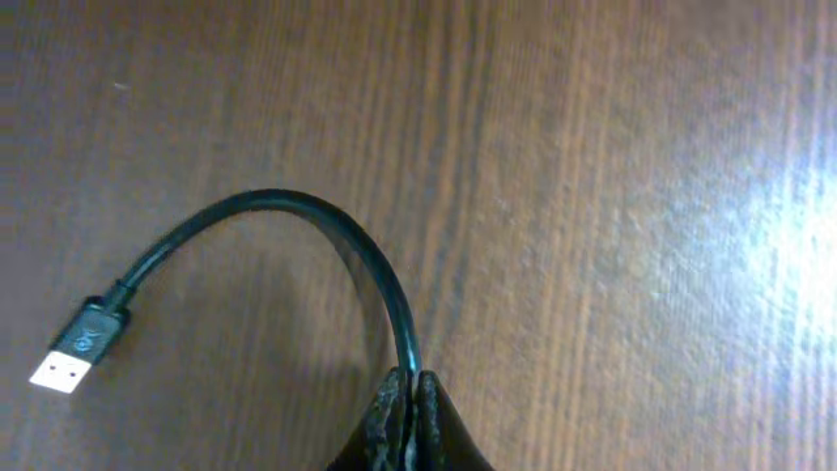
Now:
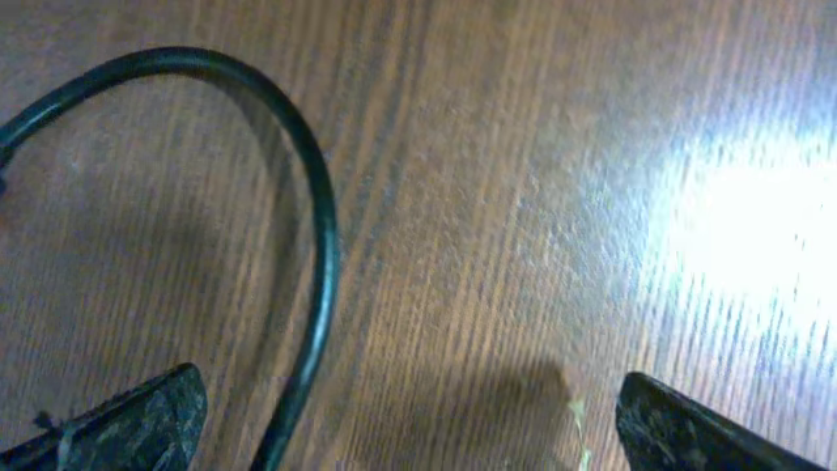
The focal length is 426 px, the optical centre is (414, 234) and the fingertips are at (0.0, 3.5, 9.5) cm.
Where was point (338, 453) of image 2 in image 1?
out of view
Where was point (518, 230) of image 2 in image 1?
[590, 339]
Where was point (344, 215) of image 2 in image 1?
[417, 332]
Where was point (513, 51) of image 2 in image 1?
[565, 160]
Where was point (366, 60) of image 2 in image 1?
[424, 181]
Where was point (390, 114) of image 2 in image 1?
[450, 230]
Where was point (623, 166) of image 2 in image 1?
[698, 265]
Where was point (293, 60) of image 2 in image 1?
[358, 186]
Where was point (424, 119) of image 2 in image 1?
[483, 232]
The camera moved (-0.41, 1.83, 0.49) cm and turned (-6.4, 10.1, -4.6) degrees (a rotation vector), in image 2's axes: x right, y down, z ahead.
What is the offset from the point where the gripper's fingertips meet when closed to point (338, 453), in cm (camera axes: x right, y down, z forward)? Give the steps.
In image 1: out of view, so can't triangulate
Estimated depth ≈ 11.6 cm
Right of the camera = (x - centre x) × depth / focal length = (338 - 414) × 11.6 / 426 = -2.1 cm
Down from the camera = (y - centre y) × depth / focal length = (453 - 234) × 11.6 / 426 = 6.0 cm
From the fingertips = (right, down, depth) - fingertips = (-2.1, 6.0, 11.6) - (0.0, 3.5, 9.5) = (-2.1, 2.5, 2.1) cm
Between the fingers? no
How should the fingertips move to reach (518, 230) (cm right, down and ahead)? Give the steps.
In image 1: (590, 339)
Lens distortion: small
Corrected for the turn = (590, 339) rotated by (6.4, -10.1, 4.6) degrees = (498, 295)
Shift in y = 295 - 230 = 65 px
Pixels from centre = 295 - 234 = 61 px
Depth = (focal length × move down - pixels from centre × move ahead) / shift = (426 × 1.83 - 61 × 0.49) / 65 = (779.58 - 29.89) / 65 = 749.69 / 65 = 11.5 cm
Right of the camera = (x - centre x) × depth / focal length = (518 - 414) × 11.5 / 426 = 2.8 cm
Down from the camera = (y - centre y) × depth / focal length = (230 - 234) × 11.5 / 426 = -0.1 cm
From the fingertips = (right, down, depth) - fingertips = (2.8, -0.1, 11.5) - (0.0, 3.5, 9.5) = (2.8, -3.6, 2.0) cm
Between the fingers? no
